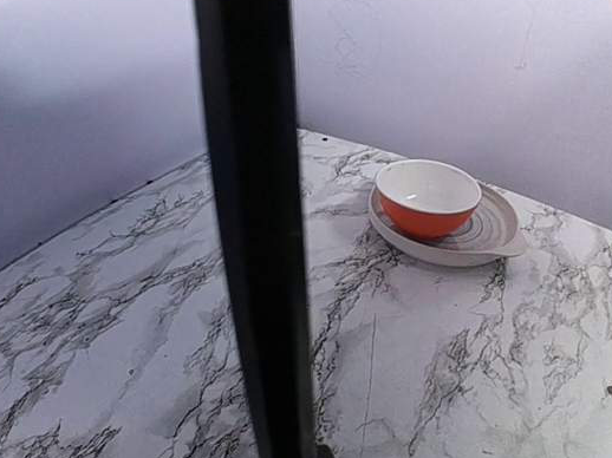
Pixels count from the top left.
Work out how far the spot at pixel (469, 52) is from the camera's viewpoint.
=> 0.547 m
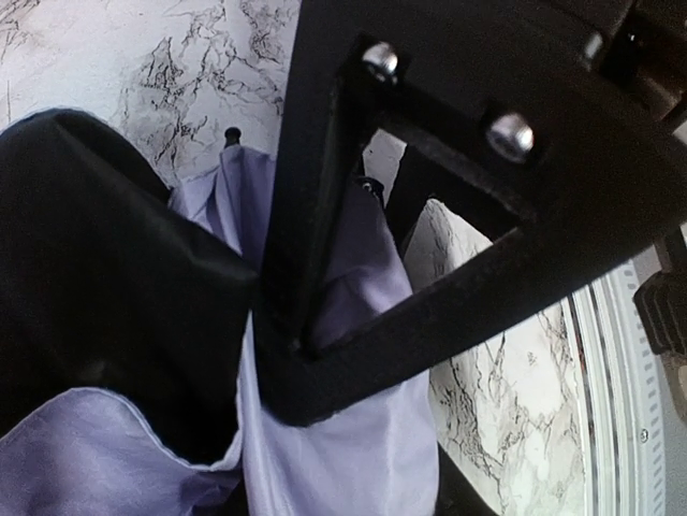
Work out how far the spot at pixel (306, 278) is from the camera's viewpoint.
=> 0.066 m
